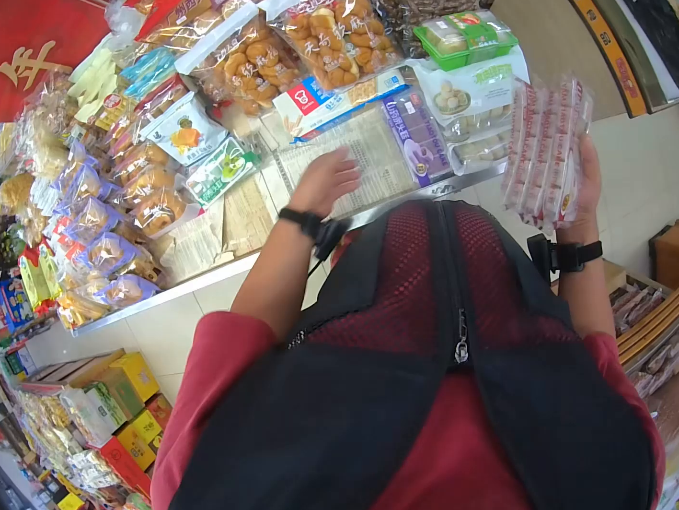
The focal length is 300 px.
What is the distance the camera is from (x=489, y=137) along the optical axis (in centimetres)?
42.9

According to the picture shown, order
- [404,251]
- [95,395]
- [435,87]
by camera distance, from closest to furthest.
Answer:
[404,251] < [435,87] < [95,395]

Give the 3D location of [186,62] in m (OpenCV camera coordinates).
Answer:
(-0.265, -0.345, 0.391)

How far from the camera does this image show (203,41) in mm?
385

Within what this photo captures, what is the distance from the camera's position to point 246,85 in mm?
454

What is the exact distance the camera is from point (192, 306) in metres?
1.510

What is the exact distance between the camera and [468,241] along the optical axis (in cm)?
26.4

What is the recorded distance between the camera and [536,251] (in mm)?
340

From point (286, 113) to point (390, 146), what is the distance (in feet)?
0.675

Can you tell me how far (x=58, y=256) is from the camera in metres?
0.611

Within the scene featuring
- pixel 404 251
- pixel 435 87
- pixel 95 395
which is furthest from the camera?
pixel 95 395

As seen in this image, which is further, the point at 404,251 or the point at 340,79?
the point at 340,79

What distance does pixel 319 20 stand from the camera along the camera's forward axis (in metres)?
0.341

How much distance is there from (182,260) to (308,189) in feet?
1.440

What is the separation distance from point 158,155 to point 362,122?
0.446 m

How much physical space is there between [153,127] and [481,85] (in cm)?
61.7

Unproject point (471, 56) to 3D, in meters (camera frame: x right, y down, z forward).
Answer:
(0.213, -0.301, 0.346)

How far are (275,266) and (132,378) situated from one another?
1.827 m

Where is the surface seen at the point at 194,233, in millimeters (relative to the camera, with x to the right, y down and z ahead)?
(-345, -51, 643)

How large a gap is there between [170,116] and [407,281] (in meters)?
0.531

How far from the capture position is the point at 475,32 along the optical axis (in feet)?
1.035

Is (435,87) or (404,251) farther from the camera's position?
(435,87)
